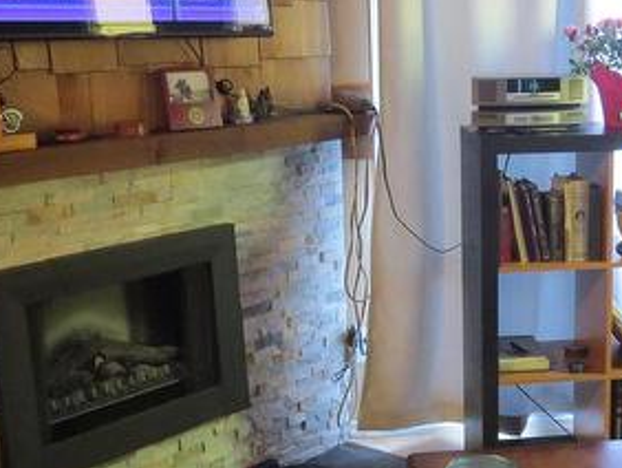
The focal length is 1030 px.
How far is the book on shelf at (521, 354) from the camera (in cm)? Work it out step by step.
Opposite edges: (498, 360), (550, 360)
Real size ≈ 15.5 cm
Size in pixels = 550 - 498 = 52 px
Distance from the camera = focal length * real size / size in pixels = 1030 * 15.5 / 52 = 307.0 cm
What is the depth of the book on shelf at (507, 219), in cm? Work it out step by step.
Opposite edges: (506, 178), (506, 263)
Real size ≈ 24.0 cm
Size in pixels = 263 - 178 = 85 px
Distance from the camera = focal length * real size / size in pixels = 1030 * 24.0 / 85 = 290.8 cm
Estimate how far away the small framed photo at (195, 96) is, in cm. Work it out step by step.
Opposite edges: (163, 103), (221, 103)
Real size ≈ 15.2 cm
Size in pixels = 221 - 163 = 58 px
Distance from the camera = focal length * real size / size in pixels = 1030 * 15.2 / 58 = 269.9 cm
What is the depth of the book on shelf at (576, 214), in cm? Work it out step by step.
Opposite edges: (576, 177), (576, 262)
Real size ≈ 23.9 cm
Size in pixels = 262 - 177 = 85 px
Distance from the camera = focal length * real size / size in pixels = 1030 * 23.9 / 85 = 289.6 cm
